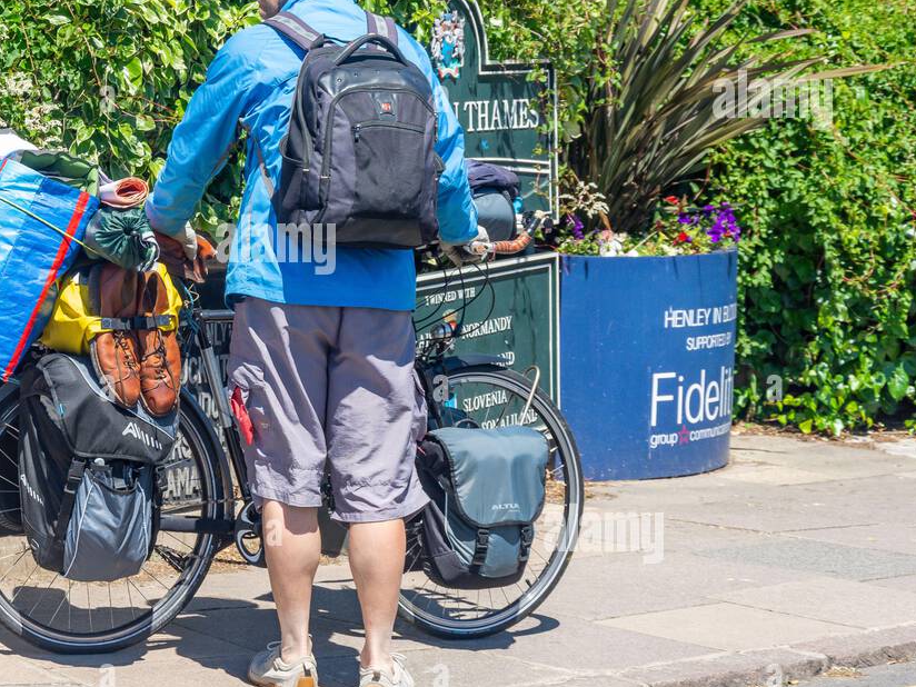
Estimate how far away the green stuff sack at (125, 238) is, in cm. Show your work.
Endpoints: (82, 240), (156, 240)
True span ≈ 22.4 cm
Apparent span = 156 - 82 = 74 px
Focal length ≈ 1640 px
Depth = focal length * true span / apparent span = 1640 * 22.4 / 74 = 496.4 cm
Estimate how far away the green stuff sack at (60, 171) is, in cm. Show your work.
Endpoints: (19, 153), (98, 184)
True span ≈ 26.0 cm
Apparent span = sqrt((98 - 19)^2 + (184 - 153)^2) = 85 px
Depth = focal length * true span / apparent span = 1640 * 26.0 / 85 = 501.6 cm
